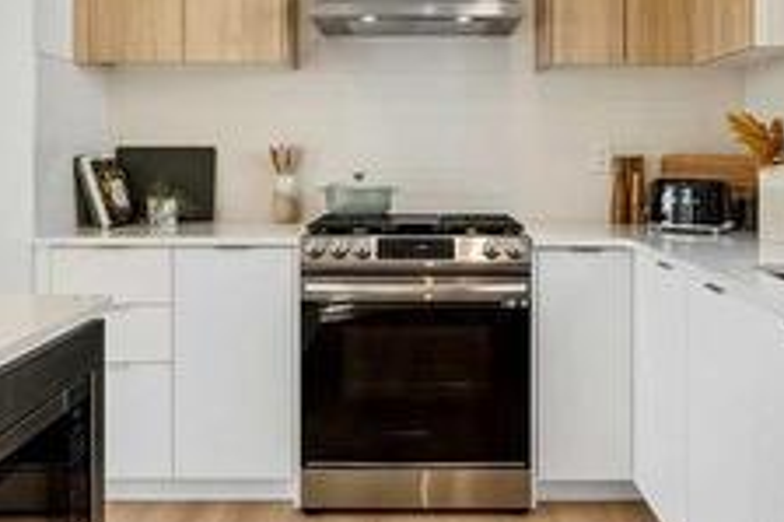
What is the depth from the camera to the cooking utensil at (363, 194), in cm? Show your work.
Opposite edges: (324, 193), (394, 193)
Actual size across the line of sight: about 25.2 cm
Size in the image = 394 - 324 = 70 px
Focal length: about 1050 px
Distance from the camera = focal length * actual size / size in the image = 1050 * 25.2 / 70 = 378.0 cm
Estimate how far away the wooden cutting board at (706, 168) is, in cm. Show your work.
Opposite edges: (659, 158), (756, 175)
Actual size across the line of sight: about 36.0 cm
Size in the image = sqrt((756 - 659)^2 + (175 - 158)^2) = 98 px
Distance from the camera = focal length * actual size / size in the image = 1050 * 36.0 / 98 = 385.7 cm
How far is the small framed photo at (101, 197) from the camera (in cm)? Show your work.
Opposite edges: (95, 155), (114, 228)
Actual size across the line of sight: about 26.7 cm
Size in the image = sqrt((114 - 95)^2 + (228 - 155)^2) = 75 px
Distance from the camera = focal length * actual size / size in the image = 1050 * 26.7 / 75 = 373.8 cm
